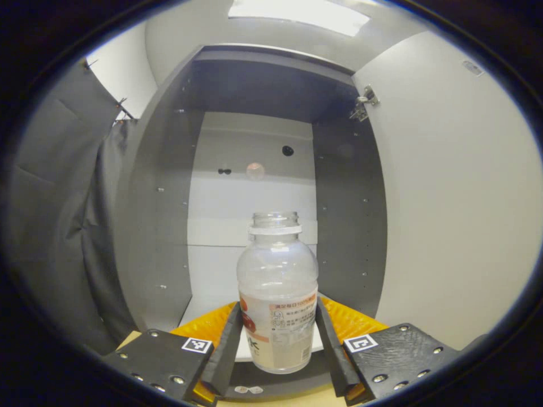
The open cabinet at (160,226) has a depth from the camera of 23.7 centimeters.
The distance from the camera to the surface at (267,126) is 53.9 centimeters.
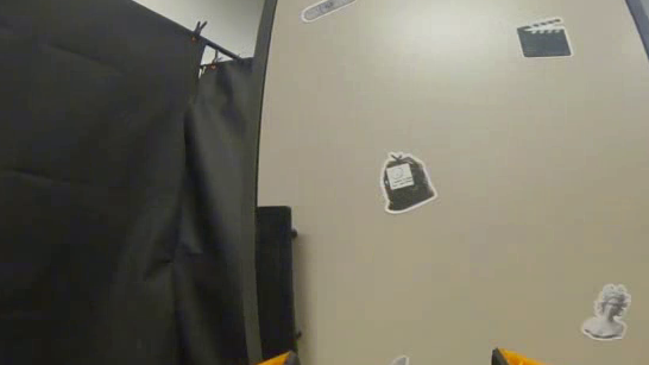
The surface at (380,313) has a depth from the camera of 29.4 centimeters.
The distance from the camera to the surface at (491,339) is 25.4 centimeters.
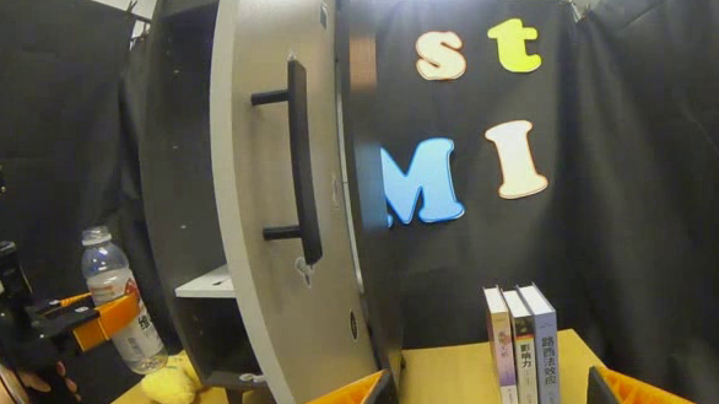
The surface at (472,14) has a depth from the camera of 126.3 centimeters.
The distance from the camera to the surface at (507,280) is 111.8 centimeters.
